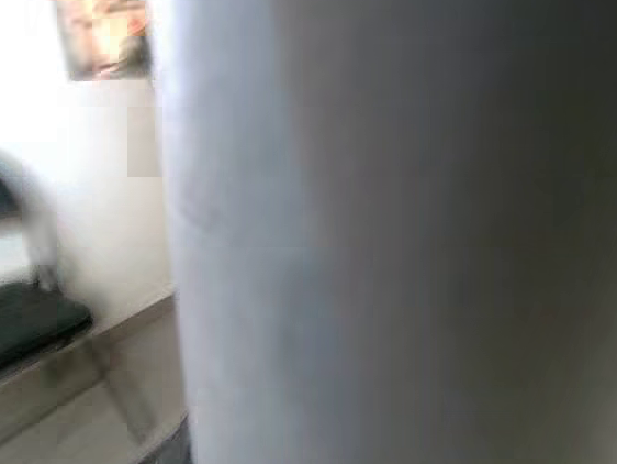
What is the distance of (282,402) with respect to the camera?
0.234 feet

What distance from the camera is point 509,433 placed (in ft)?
0.220

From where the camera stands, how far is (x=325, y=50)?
0.164 feet

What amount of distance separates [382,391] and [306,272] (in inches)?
0.80

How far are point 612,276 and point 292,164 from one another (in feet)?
0.151

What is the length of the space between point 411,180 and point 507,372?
0.031 metres

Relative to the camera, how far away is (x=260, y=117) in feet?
0.202

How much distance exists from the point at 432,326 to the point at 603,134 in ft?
0.104

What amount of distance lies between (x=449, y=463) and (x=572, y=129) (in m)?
0.051

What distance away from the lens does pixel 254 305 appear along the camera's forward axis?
0.226 ft

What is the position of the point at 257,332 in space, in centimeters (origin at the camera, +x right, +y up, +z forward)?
(-0.8, -1.6, 7.0)

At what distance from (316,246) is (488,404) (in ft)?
0.109

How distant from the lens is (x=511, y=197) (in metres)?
0.057

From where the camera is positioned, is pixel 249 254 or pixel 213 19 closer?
pixel 213 19

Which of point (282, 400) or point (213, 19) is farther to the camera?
point (282, 400)

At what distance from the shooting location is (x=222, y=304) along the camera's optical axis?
0.071 metres

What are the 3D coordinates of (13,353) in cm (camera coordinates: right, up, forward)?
(-60.5, -24.9, 90.9)

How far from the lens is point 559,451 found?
70 mm

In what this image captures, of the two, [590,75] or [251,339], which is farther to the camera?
[251,339]

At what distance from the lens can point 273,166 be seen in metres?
0.063

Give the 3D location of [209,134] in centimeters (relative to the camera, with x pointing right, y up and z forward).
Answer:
(-1.4, 1.3, 6.2)
